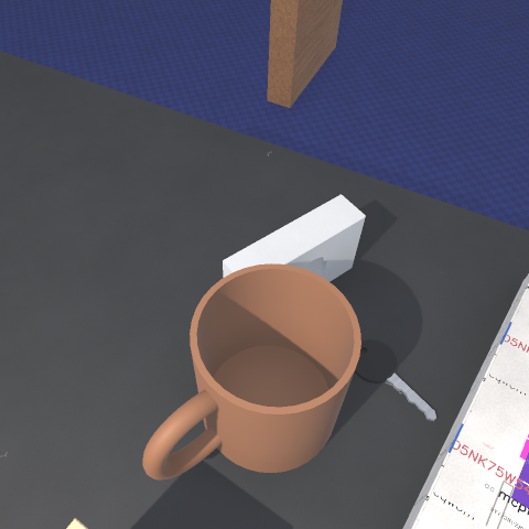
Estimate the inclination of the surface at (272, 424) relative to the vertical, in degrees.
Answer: 0
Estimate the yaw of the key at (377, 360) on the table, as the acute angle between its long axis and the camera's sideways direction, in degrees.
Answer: 59
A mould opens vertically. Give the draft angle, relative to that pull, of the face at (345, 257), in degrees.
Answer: 0
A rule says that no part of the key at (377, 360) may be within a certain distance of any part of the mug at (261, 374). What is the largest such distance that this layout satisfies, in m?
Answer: 0.016
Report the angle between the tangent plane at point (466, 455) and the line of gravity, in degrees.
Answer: 90
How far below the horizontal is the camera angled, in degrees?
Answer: 53
